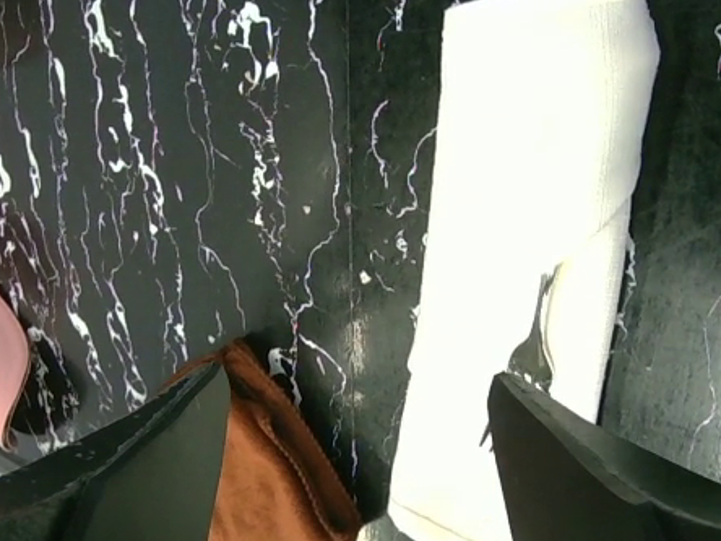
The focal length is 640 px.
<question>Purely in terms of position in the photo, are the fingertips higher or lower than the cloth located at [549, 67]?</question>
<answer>In the photo, the fingertips appear lower than the cloth located at [549, 67].</answer>
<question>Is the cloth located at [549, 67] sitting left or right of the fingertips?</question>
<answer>Looks like right.</answer>
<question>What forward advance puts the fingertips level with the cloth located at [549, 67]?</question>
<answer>11.8cm from the fingertips.</answer>
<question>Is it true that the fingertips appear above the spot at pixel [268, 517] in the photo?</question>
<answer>Yes.</answer>
